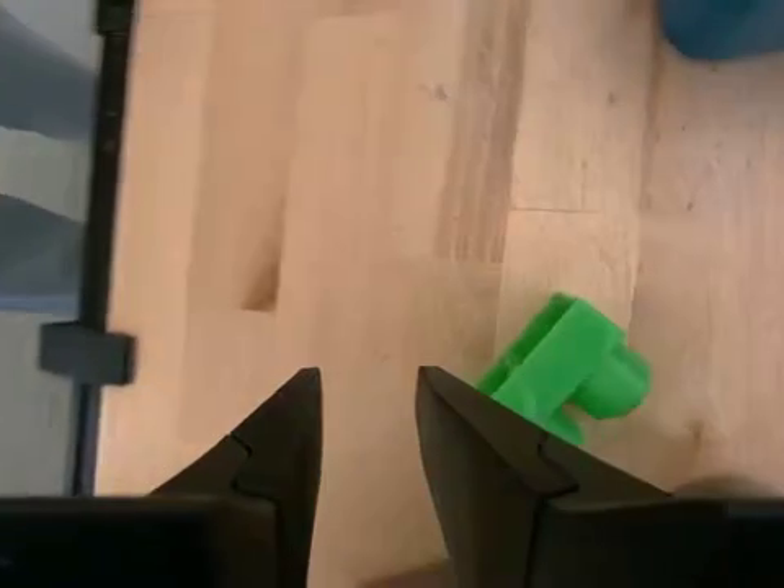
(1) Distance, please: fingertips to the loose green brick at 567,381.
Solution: About 3.9 in straight-line.
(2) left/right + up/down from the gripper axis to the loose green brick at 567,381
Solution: Go 2.9 in right and 1.2 in down.
